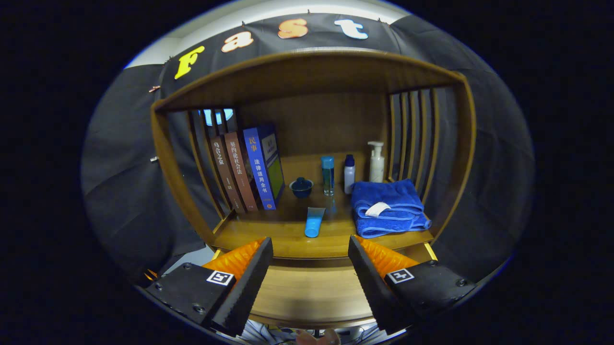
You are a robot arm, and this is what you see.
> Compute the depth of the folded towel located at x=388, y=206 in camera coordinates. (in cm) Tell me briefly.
About 30.5 centimeters from the camera.
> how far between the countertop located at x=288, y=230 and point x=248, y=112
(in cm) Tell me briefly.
Estimated: 47.0 centimeters.
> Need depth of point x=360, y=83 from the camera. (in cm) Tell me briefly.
Its depth is about 31.0 centimeters.
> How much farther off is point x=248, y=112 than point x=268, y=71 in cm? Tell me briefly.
It's 30.0 centimeters farther away.
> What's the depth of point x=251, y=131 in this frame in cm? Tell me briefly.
35.2 centimeters or so.
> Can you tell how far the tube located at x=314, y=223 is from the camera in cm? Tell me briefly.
It's about 37.8 centimeters away.
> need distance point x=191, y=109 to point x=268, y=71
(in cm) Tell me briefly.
The distance is about 24.8 centimeters.
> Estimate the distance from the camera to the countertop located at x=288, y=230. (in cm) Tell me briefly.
Approximately 37.5 centimeters.
